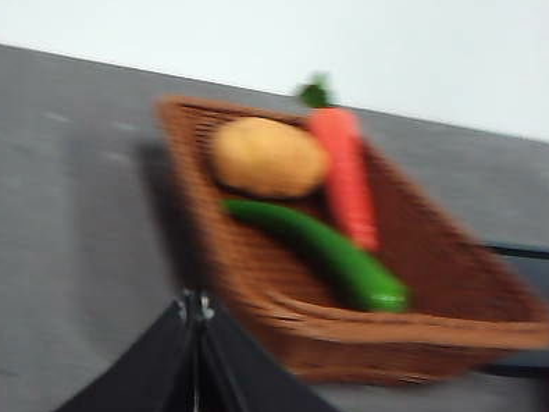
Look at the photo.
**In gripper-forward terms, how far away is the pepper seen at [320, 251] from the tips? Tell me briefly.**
About 25.8 centimetres along the axis.

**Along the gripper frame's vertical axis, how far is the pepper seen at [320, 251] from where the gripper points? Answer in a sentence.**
The gripper's vertical error to the pepper seen at [320, 251], expressed in its own frame, is 11.3 centimetres down.

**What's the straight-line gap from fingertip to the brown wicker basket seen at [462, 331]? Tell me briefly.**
Approximately 23.0 centimetres.

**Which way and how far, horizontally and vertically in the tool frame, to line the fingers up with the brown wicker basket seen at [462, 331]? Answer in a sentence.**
Move the gripper 13.3 centimetres to the right and 10.6 centimetres down.

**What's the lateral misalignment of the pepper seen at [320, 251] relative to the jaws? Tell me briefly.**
About 8.2 centimetres to the right, I think.

